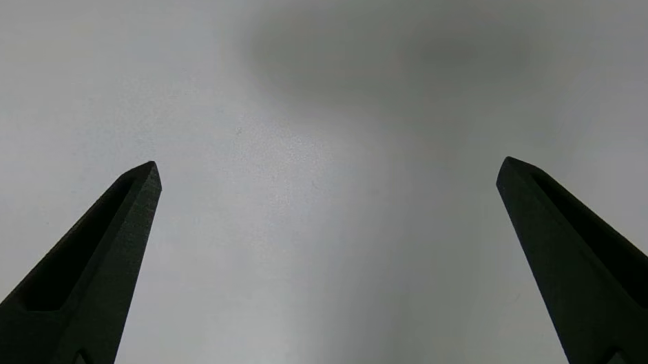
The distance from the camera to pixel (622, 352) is 7.9 cm.
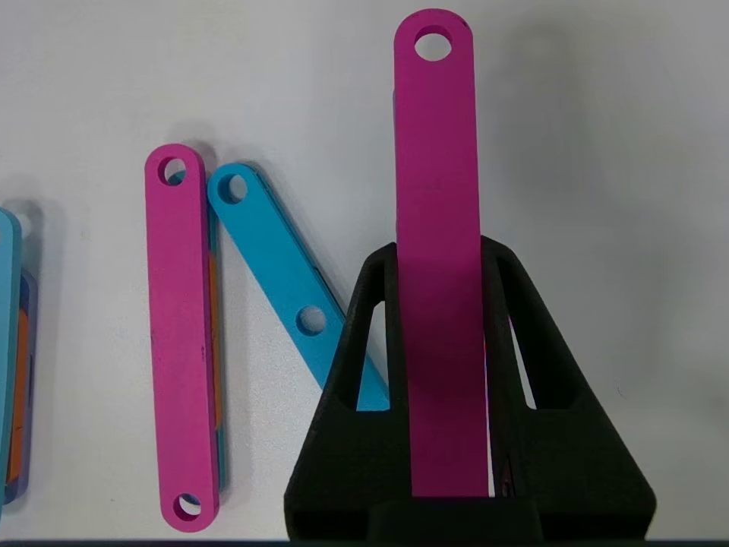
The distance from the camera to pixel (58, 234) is 18.8 cm.
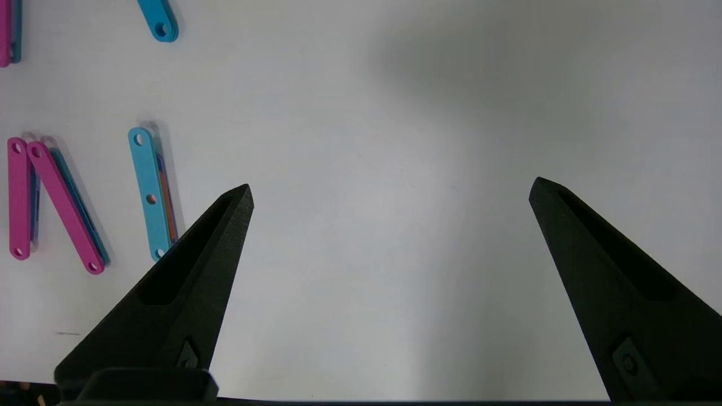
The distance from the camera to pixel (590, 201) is 24.8 cm.
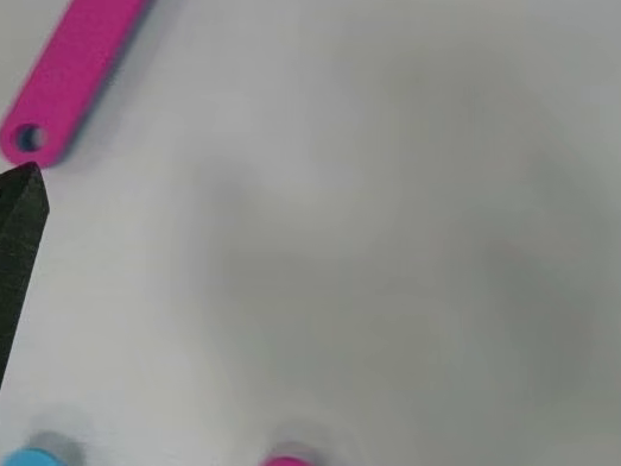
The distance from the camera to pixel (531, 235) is 24.2 cm.
